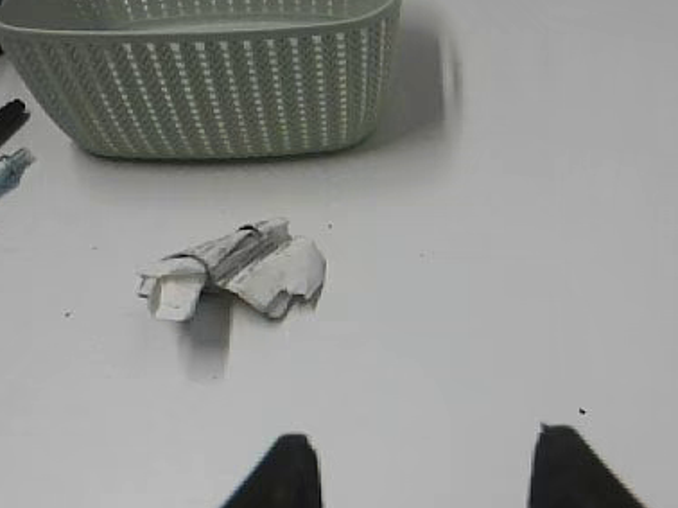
1. Where would you grab the basket at pixel (x=165, y=36), its left or right side, to pull it out toward the nearest side edge of the image?
left
2. To set a cup down as far from the basket at pixel (x=165, y=36) as possible, which side of the image should it go on, right or left?
right
